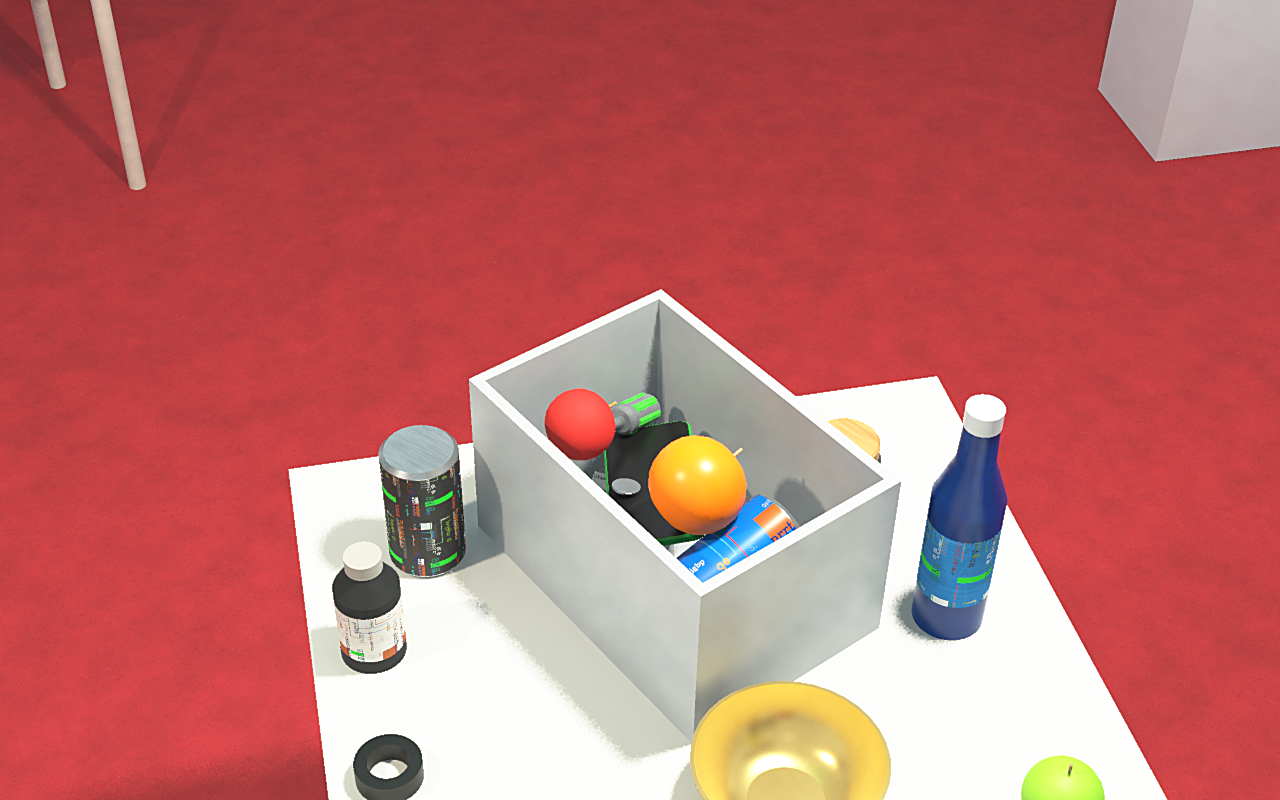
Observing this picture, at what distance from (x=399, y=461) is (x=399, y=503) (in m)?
0.04

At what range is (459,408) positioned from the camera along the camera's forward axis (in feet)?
8.62

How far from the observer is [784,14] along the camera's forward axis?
11.510 feet

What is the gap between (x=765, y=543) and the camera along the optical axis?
4.630ft

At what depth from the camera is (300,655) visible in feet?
7.45

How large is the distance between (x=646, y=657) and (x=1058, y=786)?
1.069ft

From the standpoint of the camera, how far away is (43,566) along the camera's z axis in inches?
93.64

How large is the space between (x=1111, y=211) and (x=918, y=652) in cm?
172.3

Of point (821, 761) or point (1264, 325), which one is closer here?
point (821, 761)

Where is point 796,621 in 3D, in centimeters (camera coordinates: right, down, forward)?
(12.2, 17.3, 140.5)

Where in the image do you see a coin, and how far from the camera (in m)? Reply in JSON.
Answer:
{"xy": [626, 486], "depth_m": 1.490}

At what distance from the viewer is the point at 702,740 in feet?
4.46

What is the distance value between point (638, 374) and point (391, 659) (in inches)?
13.27

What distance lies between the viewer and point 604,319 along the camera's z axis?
1.53 metres

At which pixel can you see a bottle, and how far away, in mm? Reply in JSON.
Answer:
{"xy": [963, 529], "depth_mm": 1407}

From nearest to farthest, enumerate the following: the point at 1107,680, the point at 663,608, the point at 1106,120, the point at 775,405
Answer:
the point at 663,608
the point at 775,405
the point at 1107,680
the point at 1106,120

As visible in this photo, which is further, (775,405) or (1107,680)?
(1107,680)

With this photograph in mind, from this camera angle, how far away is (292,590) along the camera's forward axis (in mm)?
2352

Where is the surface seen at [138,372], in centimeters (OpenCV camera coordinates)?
(-74.5, -4.1, 267.7)
